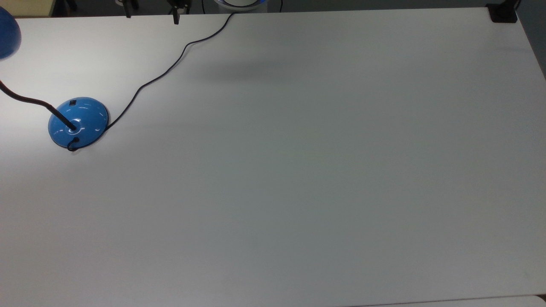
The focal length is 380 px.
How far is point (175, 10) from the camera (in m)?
0.65
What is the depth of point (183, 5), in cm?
63.2
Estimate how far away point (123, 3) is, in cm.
63.7
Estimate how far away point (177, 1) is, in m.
0.63
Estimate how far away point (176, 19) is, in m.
0.66
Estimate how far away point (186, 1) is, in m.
0.62
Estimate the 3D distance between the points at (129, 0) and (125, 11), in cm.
2.1
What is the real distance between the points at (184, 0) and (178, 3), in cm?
1.7
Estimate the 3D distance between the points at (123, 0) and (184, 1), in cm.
10.5
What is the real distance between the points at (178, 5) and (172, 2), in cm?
0.9
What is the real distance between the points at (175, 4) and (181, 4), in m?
0.01
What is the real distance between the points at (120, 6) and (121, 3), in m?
0.007
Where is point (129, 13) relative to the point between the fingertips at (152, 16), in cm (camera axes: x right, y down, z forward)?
-3.8, -0.2, -1.2
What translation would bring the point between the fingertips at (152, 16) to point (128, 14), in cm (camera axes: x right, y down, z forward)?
-3.7, 0.1, -1.6
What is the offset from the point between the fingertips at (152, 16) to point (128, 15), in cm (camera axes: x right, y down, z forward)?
-3.7, 0.2, -1.5
